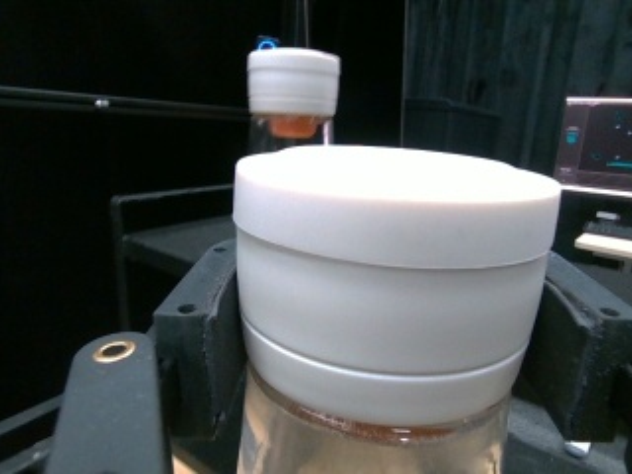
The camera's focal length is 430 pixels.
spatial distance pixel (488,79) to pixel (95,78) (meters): 1.58
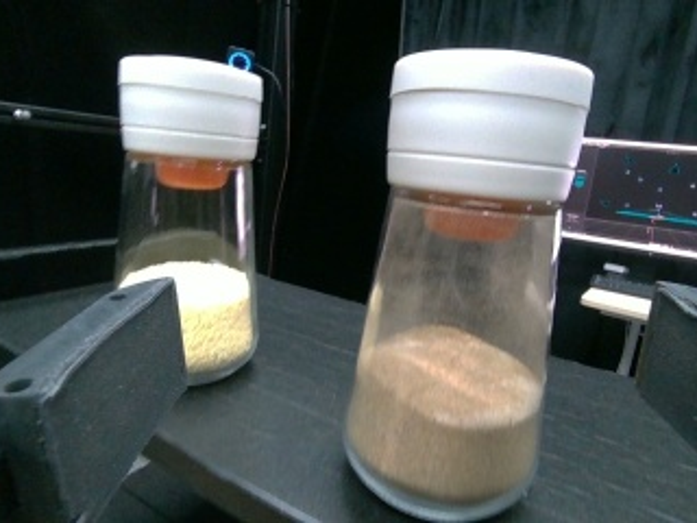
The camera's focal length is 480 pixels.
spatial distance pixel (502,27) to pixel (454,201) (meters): 1.98
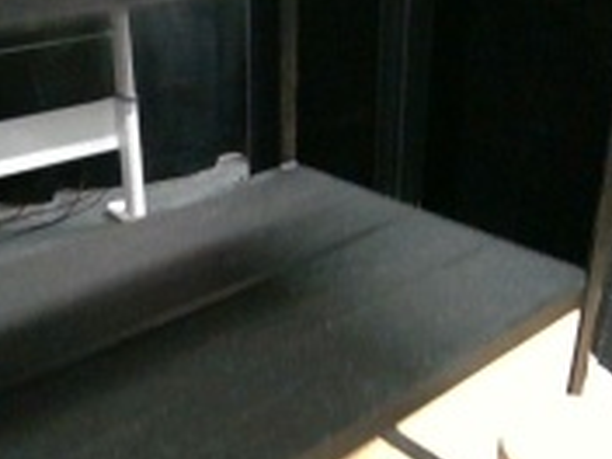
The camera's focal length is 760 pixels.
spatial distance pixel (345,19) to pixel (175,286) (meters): 1.38
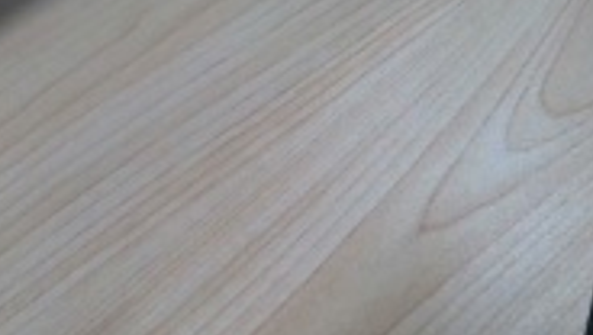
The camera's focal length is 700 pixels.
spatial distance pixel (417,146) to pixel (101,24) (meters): 0.11
